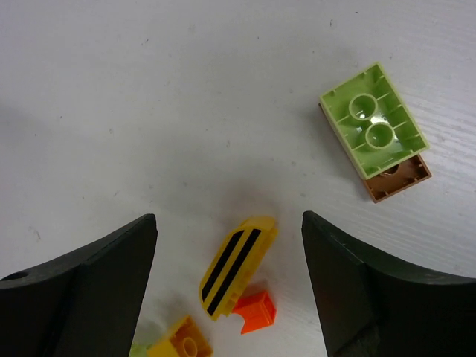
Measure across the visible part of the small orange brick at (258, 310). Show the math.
True size ≈ 2.1 cm
Edges: (242, 316), (274, 305)
Size in pixels = √((274 − 242)² + (316 − 305)²) = 34 px
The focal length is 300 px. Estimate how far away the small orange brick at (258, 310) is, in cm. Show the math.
Distance from the camera = focal length × true size ÷ size in pixels = 300 × 2.1 ÷ 34 = 18.5 cm
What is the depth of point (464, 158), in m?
0.158
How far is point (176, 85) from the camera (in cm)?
19.7
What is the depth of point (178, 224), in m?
0.203
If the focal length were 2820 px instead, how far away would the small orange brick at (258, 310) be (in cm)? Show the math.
Distance from the camera = focal length × true size ÷ size in pixels = 2820 × 2.1 ÷ 34 = 174.2 cm
